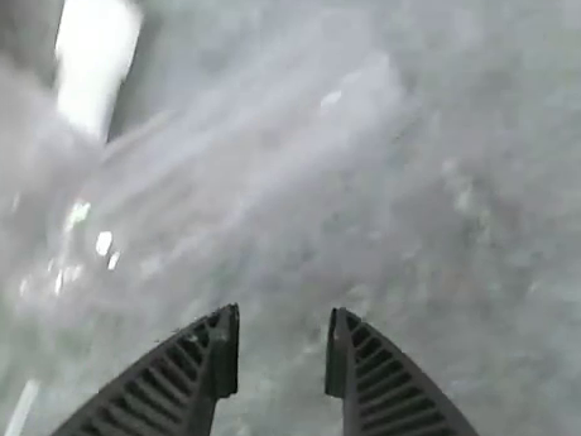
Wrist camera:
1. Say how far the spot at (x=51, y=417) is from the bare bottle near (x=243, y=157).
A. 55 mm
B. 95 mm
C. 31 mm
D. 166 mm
B
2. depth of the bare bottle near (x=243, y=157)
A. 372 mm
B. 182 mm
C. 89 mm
B
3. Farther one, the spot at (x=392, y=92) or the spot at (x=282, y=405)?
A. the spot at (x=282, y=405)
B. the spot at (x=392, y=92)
B
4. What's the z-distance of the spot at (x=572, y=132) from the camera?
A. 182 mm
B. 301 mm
A
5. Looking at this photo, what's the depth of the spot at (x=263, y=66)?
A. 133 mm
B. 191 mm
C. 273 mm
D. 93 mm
B
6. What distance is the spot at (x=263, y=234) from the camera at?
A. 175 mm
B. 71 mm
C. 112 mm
A
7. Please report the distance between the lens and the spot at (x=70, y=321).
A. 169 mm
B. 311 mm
A
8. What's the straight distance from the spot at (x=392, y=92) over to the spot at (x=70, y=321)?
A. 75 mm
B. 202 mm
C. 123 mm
C
